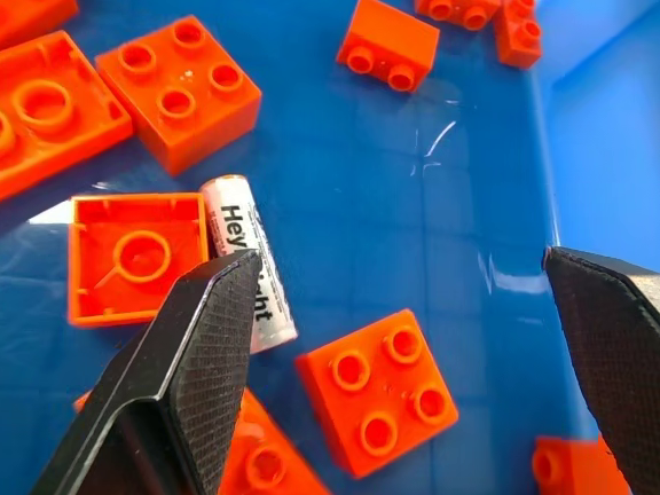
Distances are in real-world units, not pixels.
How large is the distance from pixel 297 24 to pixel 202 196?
0.299 feet

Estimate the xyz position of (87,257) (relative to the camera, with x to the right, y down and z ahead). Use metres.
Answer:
(-0.062, 0.002, 0.115)

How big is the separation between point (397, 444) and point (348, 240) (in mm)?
65

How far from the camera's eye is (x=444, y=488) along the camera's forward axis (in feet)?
0.434

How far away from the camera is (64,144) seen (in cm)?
12.2

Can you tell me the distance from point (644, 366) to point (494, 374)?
86 millimetres

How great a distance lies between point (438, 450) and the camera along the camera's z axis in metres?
0.136

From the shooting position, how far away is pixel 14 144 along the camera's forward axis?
0.118m

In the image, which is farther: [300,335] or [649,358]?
[300,335]

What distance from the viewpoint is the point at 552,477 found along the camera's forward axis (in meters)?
0.130

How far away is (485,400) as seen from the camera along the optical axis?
14.5 cm

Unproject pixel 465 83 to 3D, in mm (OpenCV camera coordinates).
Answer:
(58, -70, 190)

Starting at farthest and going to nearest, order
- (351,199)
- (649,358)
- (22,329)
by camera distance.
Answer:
(351,199), (22,329), (649,358)

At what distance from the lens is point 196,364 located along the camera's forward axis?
0.218ft

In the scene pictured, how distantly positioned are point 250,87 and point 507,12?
0.129 meters

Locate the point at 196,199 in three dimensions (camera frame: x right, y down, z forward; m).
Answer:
(-0.036, -0.013, 0.123)

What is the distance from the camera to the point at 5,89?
0.122m

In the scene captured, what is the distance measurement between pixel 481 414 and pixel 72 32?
0.181 meters

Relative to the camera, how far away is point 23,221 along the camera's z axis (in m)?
0.123

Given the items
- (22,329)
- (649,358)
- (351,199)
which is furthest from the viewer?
(351,199)

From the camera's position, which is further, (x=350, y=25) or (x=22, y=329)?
(x=350, y=25)

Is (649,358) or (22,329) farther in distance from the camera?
(22,329)

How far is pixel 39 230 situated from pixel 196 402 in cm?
8.8
